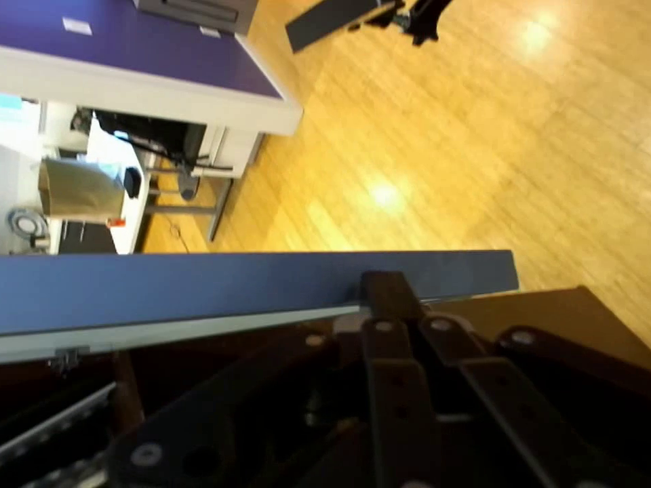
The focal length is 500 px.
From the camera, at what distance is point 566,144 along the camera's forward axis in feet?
5.60

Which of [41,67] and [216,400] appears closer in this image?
[216,400]

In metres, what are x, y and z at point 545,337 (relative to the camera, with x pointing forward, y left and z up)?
(0.124, -0.053, -0.023)

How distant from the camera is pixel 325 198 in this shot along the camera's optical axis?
2.79 meters

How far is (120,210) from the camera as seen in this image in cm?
315.8

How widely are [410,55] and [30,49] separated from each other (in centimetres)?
169.2

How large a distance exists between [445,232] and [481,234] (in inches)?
6.90

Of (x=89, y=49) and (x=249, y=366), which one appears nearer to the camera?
(x=249, y=366)

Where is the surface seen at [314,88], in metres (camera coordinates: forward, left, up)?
(2.907, 0.069, 0.908)

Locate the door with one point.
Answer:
(126, 288)

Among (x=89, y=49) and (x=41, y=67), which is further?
(x=89, y=49)

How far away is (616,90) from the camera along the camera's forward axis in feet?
5.21

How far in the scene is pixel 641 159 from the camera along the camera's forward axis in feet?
5.03

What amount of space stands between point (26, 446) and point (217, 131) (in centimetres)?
258.5

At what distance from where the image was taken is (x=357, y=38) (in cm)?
261.6

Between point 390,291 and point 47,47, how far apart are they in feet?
8.46

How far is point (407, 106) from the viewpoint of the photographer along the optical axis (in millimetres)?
2299

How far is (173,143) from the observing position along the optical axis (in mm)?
3128
